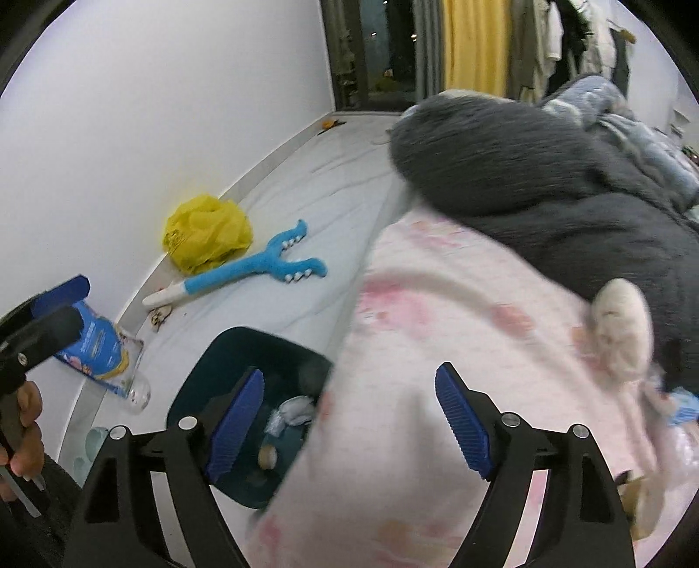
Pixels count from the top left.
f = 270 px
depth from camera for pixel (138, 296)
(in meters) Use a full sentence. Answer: Pixel (138, 296) has a depth from the camera of 0.739 meters.
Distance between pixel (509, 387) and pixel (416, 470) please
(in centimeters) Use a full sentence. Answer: Pixel (416, 470) lies at a distance from pixel (509, 387) of about 6.8 centimeters.
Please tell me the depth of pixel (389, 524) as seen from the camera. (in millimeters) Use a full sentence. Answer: From where the picture was taken, pixel (389, 524) is about 93 millimeters away.
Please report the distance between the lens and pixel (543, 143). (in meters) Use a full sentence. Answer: Looking through the camera, pixel (543, 143) is about 0.139 meters away.
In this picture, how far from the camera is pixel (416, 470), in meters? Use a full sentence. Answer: In this image, the depth of pixel (416, 470) is roughly 0.110 meters.
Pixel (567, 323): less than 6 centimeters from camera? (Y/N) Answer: N
